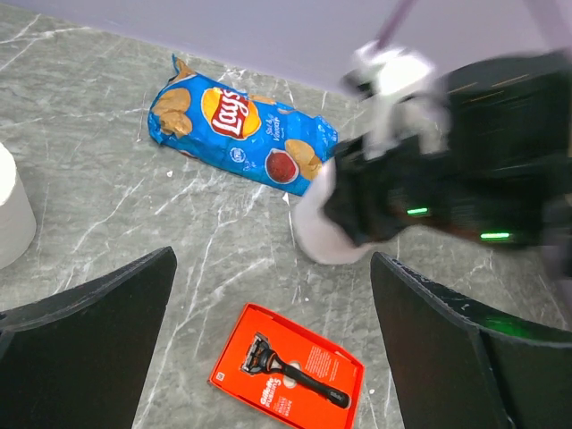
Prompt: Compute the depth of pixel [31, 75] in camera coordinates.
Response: Approx. 47.9cm

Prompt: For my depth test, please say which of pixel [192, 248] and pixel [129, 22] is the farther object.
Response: Pixel [129, 22]

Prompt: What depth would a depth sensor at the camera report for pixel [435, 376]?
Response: Approx. 8.6cm

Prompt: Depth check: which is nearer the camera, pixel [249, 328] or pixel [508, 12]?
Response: Pixel [249, 328]

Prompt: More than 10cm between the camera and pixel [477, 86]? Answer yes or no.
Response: Yes

